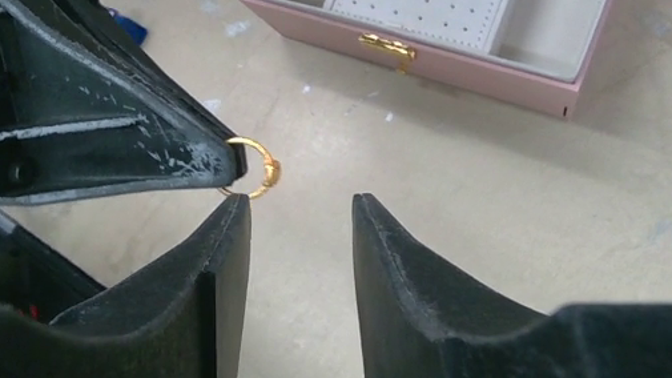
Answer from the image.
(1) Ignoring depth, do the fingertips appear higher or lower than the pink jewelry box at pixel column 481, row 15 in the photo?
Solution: lower
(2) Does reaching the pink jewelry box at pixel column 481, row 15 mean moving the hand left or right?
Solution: right
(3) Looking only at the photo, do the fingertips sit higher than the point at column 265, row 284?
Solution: yes
